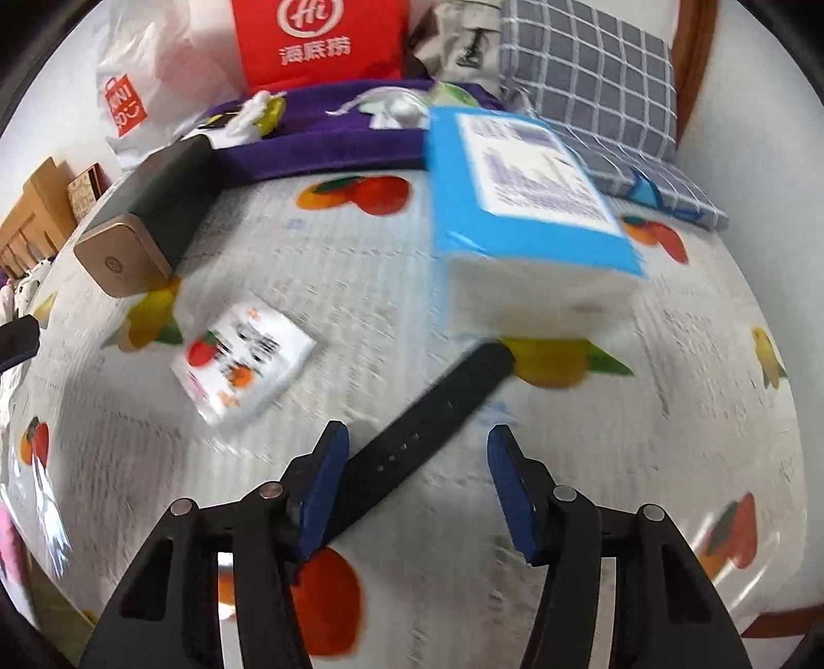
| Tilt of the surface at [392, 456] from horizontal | 0 deg |
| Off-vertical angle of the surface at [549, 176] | 88 deg |
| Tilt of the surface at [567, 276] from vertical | 1 deg |
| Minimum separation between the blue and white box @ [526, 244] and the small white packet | 5.8 cm |
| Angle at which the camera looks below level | 58 deg |
